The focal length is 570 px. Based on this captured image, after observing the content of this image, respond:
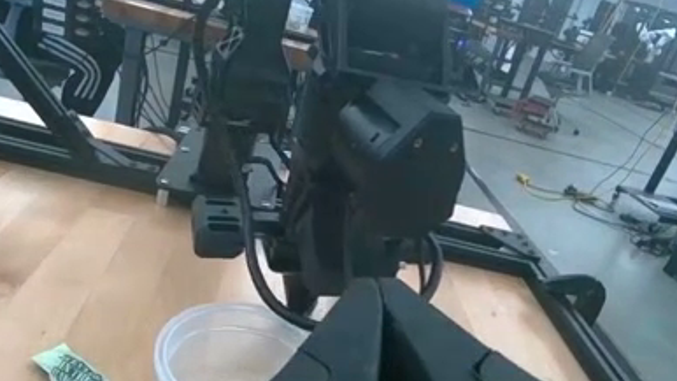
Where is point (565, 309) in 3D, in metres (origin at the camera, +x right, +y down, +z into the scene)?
(0.234, 0.123, 0.589)

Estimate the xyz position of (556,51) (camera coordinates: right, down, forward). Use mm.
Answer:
(1853, -1174, 4970)

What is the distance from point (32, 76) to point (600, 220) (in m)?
4.007

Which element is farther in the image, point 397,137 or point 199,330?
point 199,330

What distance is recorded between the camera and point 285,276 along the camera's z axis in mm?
426

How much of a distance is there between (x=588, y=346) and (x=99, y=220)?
1.552 feet

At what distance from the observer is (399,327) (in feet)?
0.286

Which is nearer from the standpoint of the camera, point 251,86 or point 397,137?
point 397,137

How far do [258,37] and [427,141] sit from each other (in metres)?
0.283

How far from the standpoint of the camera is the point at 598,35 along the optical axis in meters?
4.927

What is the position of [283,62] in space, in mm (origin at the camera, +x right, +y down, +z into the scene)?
(-54, -122, 554)

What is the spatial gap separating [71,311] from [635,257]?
3.699 meters

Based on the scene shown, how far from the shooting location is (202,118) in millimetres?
574

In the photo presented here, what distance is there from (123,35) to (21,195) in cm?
154.8

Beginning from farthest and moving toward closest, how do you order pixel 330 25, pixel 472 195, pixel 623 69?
pixel 623 69
pixel 472 195
pixel 330 25

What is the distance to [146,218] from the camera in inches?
21.86

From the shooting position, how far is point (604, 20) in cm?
489.0

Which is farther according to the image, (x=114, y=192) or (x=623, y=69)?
(x=623, y=69)

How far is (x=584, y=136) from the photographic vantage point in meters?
4.897

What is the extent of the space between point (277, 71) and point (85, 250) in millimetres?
241

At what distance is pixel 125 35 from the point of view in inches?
74.07

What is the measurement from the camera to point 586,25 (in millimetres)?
4907

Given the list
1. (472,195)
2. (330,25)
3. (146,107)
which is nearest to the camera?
(330,25)
